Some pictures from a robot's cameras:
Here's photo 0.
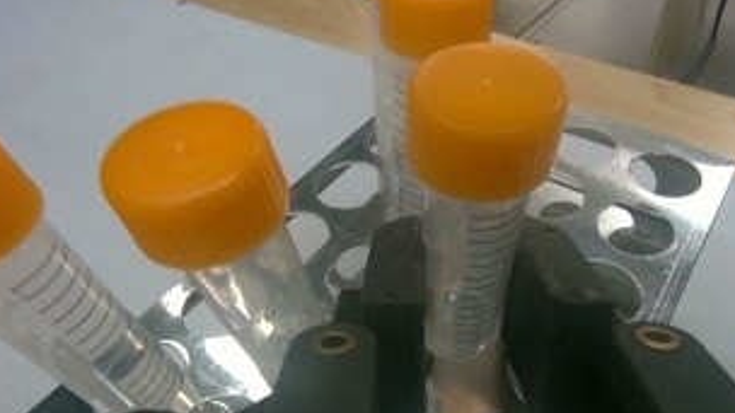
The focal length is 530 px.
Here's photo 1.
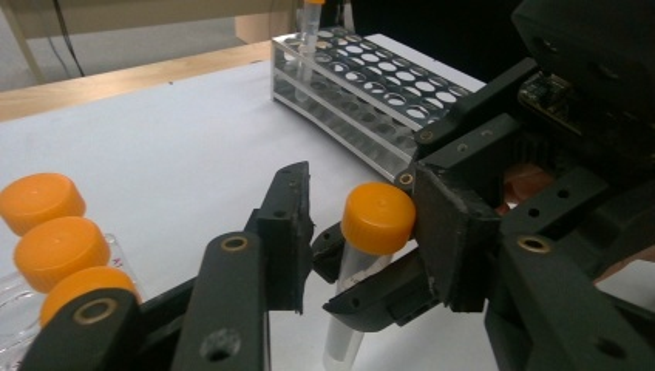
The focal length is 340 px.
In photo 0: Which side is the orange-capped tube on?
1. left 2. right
2.
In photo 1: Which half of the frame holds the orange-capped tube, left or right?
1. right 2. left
2.
